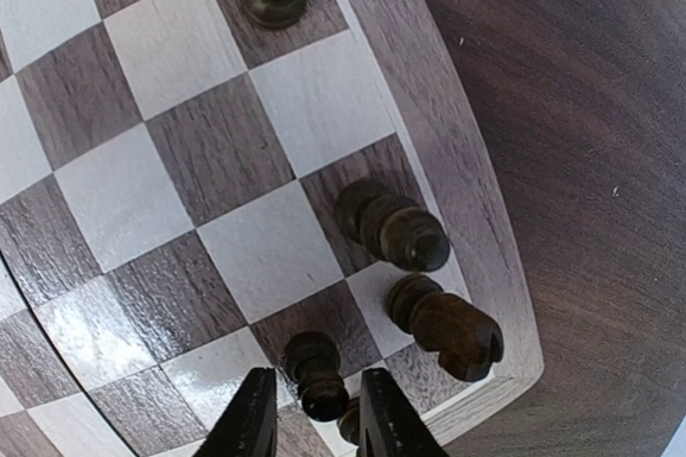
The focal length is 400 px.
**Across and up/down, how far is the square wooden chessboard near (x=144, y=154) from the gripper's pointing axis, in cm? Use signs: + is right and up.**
[-4.5, 5.2]

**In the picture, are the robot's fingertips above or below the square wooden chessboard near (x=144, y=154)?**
below

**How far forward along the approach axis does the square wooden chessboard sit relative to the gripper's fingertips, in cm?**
2.8

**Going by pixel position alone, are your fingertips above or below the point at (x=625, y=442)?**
above

